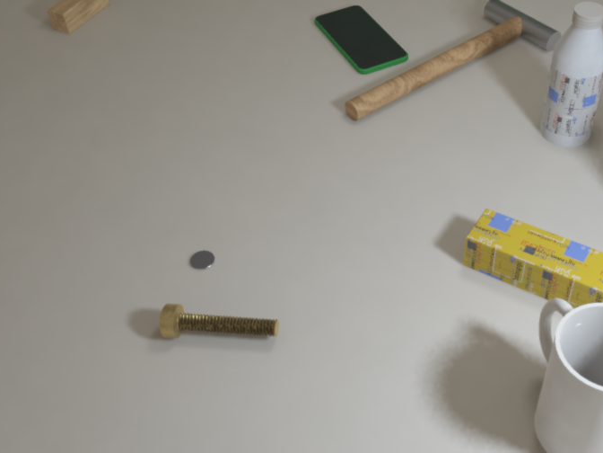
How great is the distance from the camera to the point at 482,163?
83.5cm

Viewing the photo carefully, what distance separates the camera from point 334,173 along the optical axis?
843mm

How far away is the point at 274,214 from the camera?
2.647ft

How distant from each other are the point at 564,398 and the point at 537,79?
1.653 feet

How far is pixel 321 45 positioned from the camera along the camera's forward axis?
1020 millimetres

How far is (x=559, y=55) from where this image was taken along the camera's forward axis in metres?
0.779

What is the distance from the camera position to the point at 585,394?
51.8 cm

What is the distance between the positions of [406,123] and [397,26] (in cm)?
20.8

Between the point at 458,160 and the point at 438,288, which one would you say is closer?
the point at 438,288

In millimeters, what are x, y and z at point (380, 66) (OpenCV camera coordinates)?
(99, -200, 965)

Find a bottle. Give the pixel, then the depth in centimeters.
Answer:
[575,78], 77.9 centimeters

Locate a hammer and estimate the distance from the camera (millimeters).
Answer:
(457, 57), 940 millimeters

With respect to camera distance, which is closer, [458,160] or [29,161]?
[458,160]

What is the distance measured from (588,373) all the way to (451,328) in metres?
0.124

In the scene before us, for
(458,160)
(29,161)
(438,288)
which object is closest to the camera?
(438,288)

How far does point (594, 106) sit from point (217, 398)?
493 millimetres

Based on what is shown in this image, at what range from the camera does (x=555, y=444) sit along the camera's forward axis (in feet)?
1.903

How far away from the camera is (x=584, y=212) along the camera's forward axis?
772 millimetres

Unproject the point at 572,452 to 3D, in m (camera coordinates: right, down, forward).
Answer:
(0.202, 0.169, 0.571)

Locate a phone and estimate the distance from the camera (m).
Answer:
(361, 39), 1.007 m
